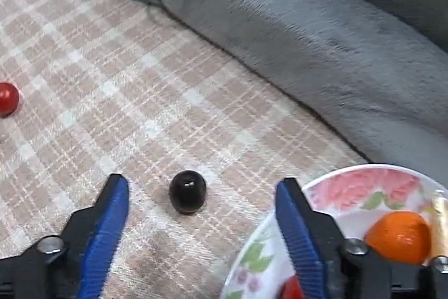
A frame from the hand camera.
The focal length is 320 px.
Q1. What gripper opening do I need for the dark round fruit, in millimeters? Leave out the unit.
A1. 22

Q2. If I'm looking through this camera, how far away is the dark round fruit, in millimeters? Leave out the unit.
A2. 176

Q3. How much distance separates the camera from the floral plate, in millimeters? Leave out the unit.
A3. 164

